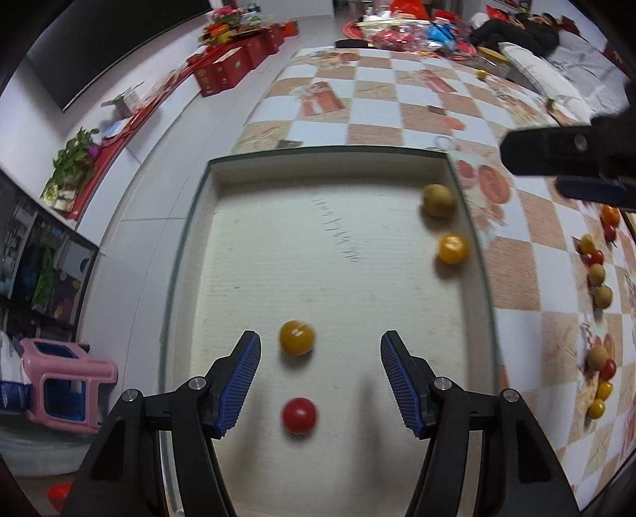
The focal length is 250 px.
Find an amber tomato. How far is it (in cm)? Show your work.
Pixel: (296, 337)
Edges: (278, 334), (314, 342)
Size in pixels = √((314 - 278)² + (342 - 334)²) = 37 px
Physical size ≈ 2.3 cm
Depth = focal length × physical size / size in pixels = 250 × 2.3 / 37 = 15.5 cm
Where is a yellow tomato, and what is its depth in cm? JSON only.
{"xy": [452, 248], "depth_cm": 15.3}
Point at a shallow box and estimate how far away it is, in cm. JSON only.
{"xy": [190, 223], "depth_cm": 16.6}
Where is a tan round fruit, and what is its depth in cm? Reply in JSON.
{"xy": [438, 199], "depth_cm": 16.6}
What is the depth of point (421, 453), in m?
0.122
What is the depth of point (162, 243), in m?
0.918
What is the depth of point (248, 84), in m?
1.402
